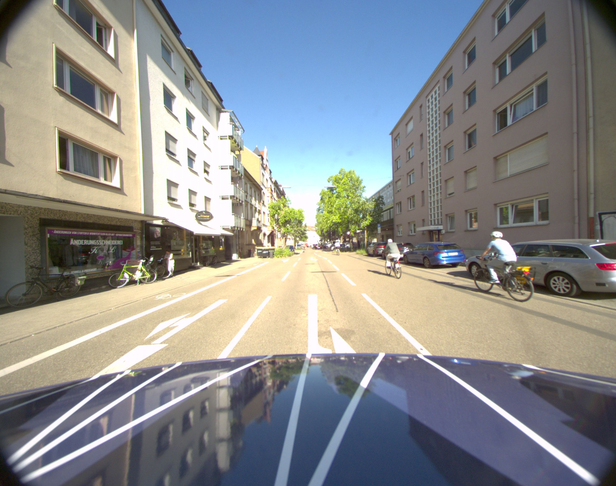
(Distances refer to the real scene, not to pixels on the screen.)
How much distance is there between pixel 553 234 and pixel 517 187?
3.00m

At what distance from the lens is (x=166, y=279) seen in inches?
448

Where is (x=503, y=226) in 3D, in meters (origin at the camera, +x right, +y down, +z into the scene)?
(11.54, -1.12, 12.83)

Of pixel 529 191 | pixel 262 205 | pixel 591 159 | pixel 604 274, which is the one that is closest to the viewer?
pixel 604 274

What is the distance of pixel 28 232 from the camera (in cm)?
634

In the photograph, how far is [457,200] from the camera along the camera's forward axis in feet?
52.3

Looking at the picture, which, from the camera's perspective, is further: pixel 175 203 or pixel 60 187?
pixel 175 203

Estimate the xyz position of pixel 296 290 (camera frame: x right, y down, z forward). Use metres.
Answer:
(-0.46, 1.64, 7.88)

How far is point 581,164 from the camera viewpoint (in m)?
8.61

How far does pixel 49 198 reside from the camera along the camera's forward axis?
6.87 metres

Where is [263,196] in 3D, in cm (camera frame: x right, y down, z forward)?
(-813, -872, 3856)

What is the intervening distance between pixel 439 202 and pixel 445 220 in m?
1.76

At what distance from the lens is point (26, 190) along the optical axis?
20.7ft

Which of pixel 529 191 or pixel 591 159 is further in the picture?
pixel 529 191

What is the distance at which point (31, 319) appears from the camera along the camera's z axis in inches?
217

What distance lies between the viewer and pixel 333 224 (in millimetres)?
36409

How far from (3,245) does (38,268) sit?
908mm

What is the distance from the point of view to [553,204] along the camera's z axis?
9.65 m

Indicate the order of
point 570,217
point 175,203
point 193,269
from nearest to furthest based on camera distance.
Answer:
1. point 570,217
2. point 175,203
3. point 193,269

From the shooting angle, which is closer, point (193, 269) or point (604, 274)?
point (604, 274)

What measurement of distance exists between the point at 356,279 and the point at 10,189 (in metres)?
11.4

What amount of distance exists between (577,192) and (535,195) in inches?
67.9

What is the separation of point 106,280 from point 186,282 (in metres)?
2.90
